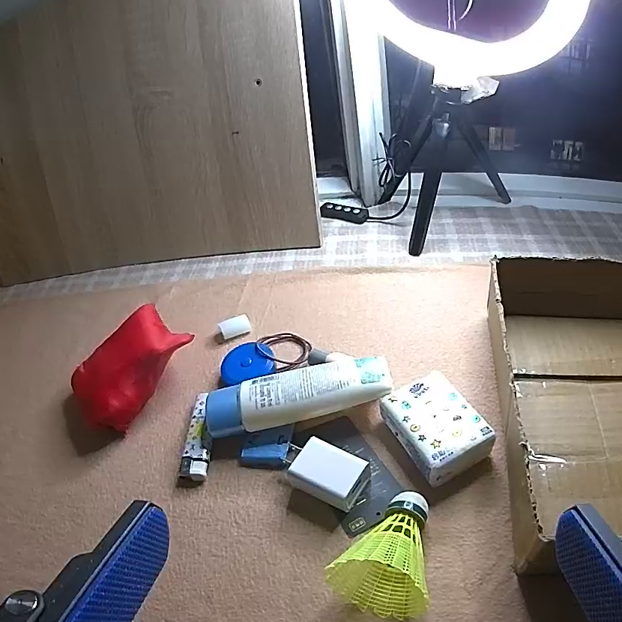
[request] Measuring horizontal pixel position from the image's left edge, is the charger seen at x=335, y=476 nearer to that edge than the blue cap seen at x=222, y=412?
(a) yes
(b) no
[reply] (b)
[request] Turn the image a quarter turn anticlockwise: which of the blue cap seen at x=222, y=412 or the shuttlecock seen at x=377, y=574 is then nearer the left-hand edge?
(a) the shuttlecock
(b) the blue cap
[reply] (b)
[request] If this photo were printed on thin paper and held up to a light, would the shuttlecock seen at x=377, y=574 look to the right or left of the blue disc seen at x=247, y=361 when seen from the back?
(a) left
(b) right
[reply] (a)
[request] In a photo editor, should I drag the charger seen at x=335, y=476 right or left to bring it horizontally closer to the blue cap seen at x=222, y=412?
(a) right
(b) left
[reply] (b)
